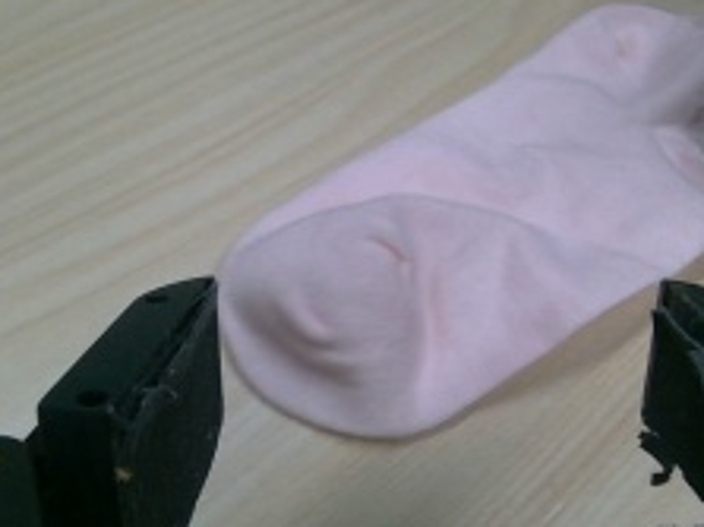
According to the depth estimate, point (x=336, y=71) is 211 mm from the camera.
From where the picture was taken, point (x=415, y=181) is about 183 mm away.
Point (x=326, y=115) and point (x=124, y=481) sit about 148 mm from each other.
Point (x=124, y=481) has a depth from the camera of 68 mm.
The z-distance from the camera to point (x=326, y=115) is 201 mm.
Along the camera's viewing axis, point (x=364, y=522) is 137 mm out.
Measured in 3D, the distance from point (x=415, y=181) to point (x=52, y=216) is 92 mm.
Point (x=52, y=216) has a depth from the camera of 171 mm.
